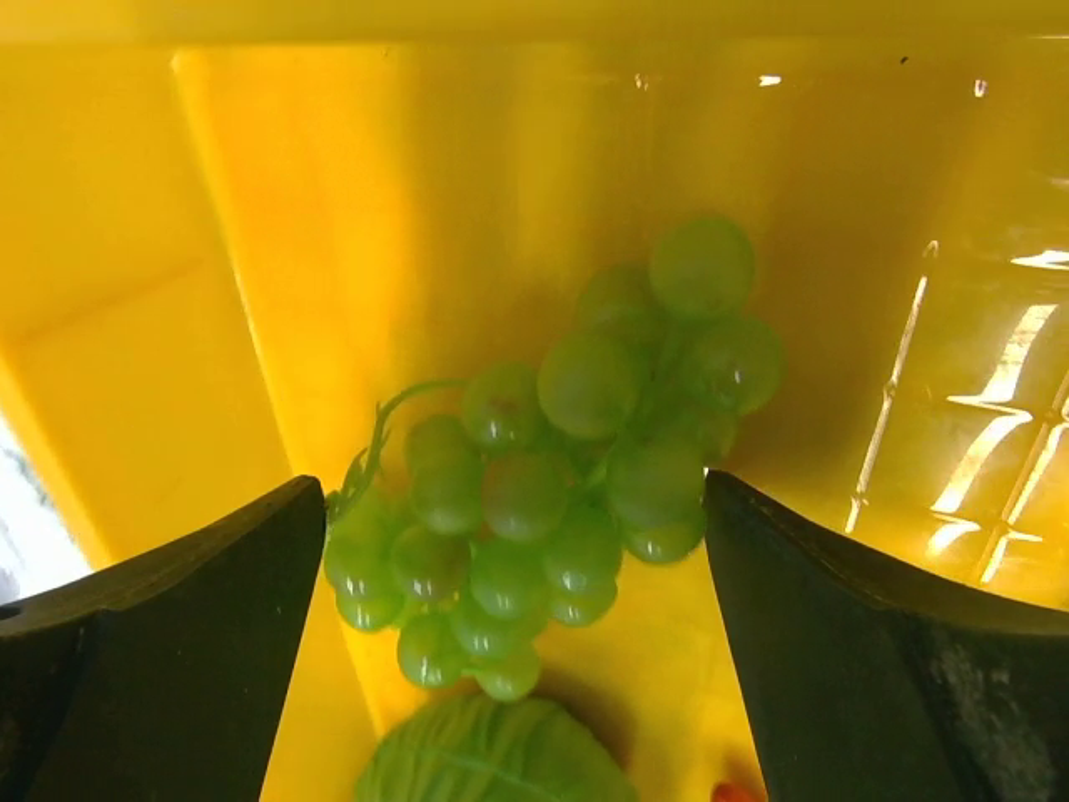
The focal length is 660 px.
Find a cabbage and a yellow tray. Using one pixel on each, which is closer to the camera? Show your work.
Cabbage: at (470, 747), depth ≈ 19.4 cm
Yellow tray: at (258, 241), depth ≈ 16.3 cm
Compare the depths: 16.3 < 19.4
Closer: yellow tray
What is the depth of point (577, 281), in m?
0.137
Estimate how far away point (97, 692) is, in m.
0.072
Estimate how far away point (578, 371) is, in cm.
11.5
